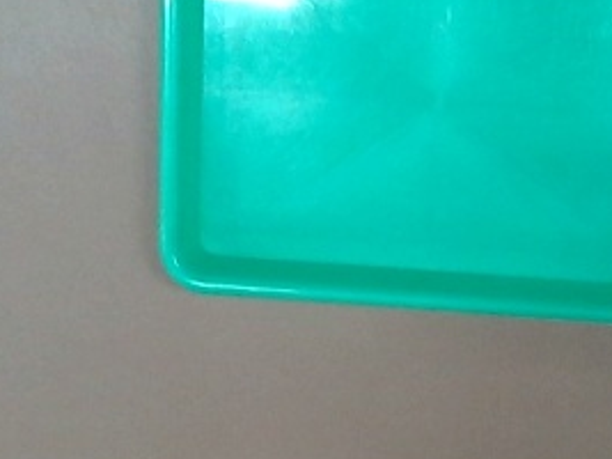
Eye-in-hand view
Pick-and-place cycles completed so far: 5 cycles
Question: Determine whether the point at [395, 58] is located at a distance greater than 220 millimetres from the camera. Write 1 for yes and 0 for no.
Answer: 1

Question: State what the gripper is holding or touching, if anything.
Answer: No gripper is visible, and nothing is seen being held or touched.

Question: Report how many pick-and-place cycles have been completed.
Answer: 5 cycles have been completed.

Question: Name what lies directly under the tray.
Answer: A plain greyish-brown surface.

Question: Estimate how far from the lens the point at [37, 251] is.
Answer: 595 millimetres

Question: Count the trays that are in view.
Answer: There is one tray in view.

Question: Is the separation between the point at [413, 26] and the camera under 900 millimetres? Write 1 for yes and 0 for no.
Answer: 1

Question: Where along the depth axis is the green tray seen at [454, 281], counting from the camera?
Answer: 568 millimetres

